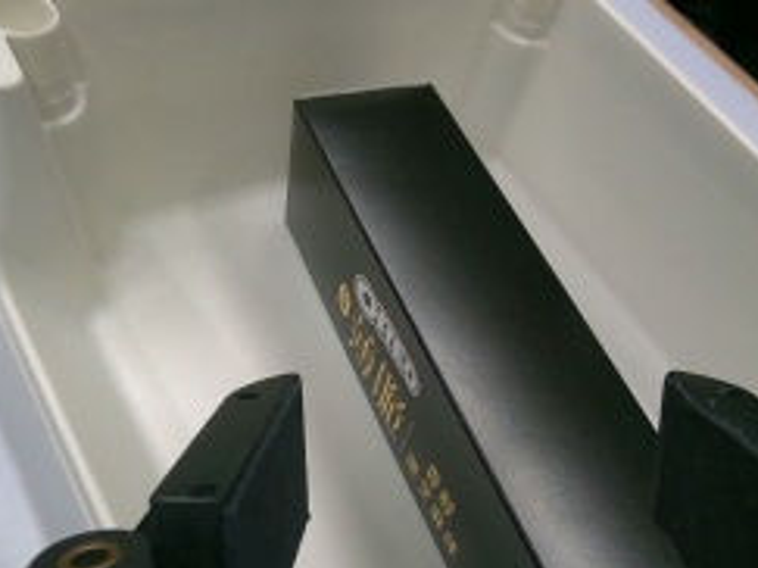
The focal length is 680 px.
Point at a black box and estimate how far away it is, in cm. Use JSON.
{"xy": [475, 376], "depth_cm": 17.0}
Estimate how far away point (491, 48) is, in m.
0.264
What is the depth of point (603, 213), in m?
0.267
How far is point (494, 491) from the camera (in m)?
0.158
